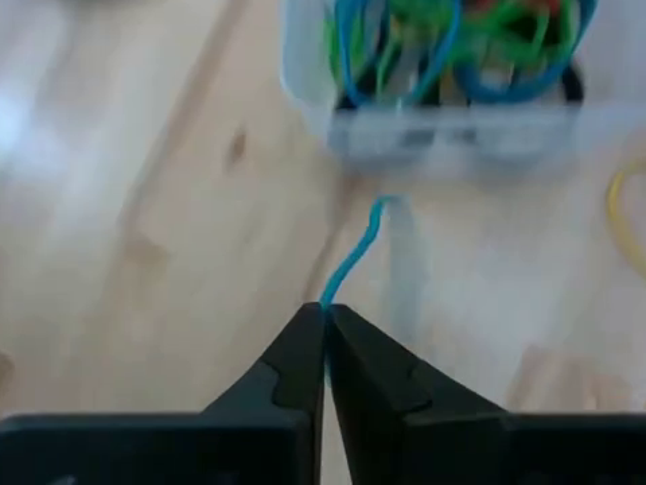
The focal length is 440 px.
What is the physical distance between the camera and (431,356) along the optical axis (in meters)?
0.208

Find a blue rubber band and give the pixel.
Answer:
[353, 256]

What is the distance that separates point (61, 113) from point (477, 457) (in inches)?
11.90

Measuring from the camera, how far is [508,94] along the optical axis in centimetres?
19.3

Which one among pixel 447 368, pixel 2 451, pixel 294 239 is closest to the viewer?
pixel 2 451

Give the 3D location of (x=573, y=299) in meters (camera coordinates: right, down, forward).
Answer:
(0.112, 0.026, 0.205)

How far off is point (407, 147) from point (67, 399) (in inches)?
8.90

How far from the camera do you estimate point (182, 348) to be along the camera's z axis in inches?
8.79

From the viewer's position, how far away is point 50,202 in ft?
0.822

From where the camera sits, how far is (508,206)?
21.6 centimetres

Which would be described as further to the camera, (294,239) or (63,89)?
(63,89)

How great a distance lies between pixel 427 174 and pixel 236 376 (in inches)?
5.51

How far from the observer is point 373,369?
2.83 inches

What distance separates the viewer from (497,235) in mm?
214

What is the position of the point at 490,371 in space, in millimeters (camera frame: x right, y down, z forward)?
(75, 58, 203)

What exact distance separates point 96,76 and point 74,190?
76 mm

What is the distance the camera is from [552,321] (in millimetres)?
204

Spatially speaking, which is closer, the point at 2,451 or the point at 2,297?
the point at 2,451
